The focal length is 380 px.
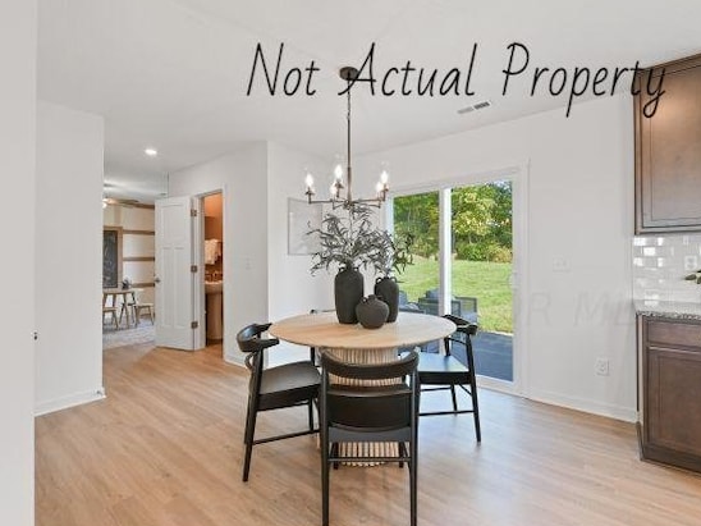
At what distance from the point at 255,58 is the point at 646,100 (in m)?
2.53

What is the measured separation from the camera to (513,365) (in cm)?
330

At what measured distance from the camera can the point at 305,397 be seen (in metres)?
2.18

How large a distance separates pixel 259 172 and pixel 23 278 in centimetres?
317

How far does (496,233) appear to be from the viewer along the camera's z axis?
3.45 m

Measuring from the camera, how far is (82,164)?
327cm

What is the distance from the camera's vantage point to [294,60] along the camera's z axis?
242 centimetres

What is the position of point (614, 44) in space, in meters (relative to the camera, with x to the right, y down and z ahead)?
(1.52, -1.26, 2.14)

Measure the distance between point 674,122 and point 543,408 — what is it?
2176mm

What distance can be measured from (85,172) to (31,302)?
2646mm

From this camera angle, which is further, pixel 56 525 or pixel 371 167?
pixel 371 167

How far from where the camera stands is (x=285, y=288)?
13.7 ft

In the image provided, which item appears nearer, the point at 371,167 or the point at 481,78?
the point at 481,78

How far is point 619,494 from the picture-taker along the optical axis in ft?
6.12

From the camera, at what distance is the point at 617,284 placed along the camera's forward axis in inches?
108

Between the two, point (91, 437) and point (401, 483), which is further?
point (91, 437)

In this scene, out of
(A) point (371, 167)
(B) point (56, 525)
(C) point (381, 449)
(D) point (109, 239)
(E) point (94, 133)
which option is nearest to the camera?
(B) point (56, 525)

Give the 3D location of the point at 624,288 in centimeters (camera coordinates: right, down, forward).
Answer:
(200, 19, 271)

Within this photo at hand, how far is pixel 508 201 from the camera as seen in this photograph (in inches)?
132

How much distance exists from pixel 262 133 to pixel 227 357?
249 centimetres

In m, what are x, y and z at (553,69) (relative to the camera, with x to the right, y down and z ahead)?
(1.33, -1.26, 2.44)

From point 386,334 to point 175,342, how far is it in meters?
3.99

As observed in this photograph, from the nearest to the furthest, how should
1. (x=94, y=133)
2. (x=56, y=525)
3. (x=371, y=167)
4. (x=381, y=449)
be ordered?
(x=56, y=525)
(x=381, y=449)
(x=94, y=133)
(x=371, y=167)
